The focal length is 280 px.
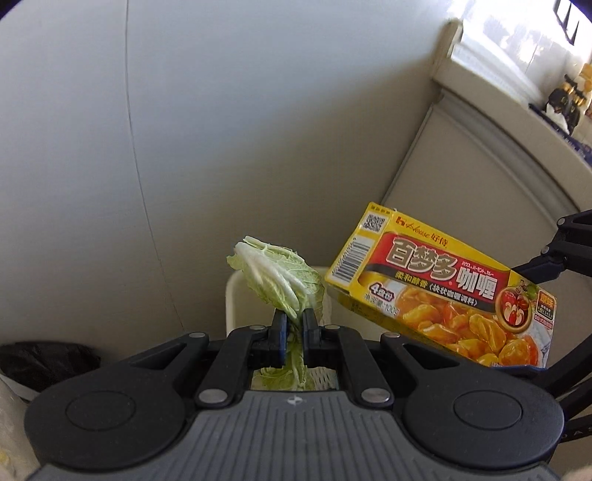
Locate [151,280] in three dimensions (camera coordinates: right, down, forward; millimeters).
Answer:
(-189, 39, 322)

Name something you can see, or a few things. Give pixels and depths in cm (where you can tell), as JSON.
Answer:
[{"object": "curry box", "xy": [436, 289]}, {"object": "black bag", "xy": [40, 363]}, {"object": "white cabinet", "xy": [492, 174]}, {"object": "pale green cabbage leaf", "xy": [277, 281], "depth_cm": 12.2}, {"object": "white bin", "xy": [231, 307]}]

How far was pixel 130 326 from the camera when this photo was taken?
0.39 metres

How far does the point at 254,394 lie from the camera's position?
0.06 meters

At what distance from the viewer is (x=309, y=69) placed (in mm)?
192

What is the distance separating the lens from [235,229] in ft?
1.02

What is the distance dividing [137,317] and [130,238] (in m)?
0.18

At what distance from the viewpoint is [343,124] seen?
0.25 meters

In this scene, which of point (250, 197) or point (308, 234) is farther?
point (308, 234)

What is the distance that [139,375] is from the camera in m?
0.06

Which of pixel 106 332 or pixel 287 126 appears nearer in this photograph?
pixel 287 126

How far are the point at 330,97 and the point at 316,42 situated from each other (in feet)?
0.19

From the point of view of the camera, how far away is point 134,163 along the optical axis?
19.8cm

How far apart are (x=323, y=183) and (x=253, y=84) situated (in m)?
0.15

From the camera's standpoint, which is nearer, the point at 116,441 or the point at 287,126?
the point at 116,441

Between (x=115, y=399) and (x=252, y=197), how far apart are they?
0.827ft

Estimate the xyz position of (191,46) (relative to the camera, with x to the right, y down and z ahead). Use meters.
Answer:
(-0.074, -0.146, 0.143)

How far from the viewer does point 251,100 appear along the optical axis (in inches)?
7.84
